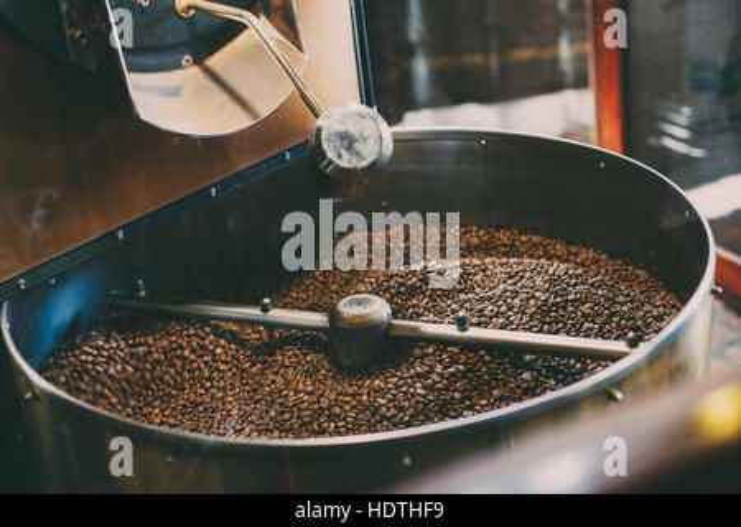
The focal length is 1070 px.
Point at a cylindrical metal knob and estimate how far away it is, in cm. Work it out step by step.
Position in the image: (349, 150)
Edge pixels: (338, 198), (361, 104)
Span in pixels = √((361 - 338)² + (198 - 104)²) = 97 px
Physical span ≈ 9.2 cm
Depth = focal length × physical span / span in pixels = 1070 × 9.2 / 97 = 101.5 cm
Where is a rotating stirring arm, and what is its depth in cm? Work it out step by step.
Position in the image: (377, 328)
Edge pixels: (111, 298), (634, 348)
Span in pixels = √((634 - 111)² + (348 - 298)²) = 525 px
Physical span ≈ 57.8 cm
Depth = focal length × physical span / span in pixels = 1070 × 57.8 / 525 = 117.8 cm
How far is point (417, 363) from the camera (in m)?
1.236
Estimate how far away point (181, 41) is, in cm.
118.5
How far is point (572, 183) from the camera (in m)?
1.442
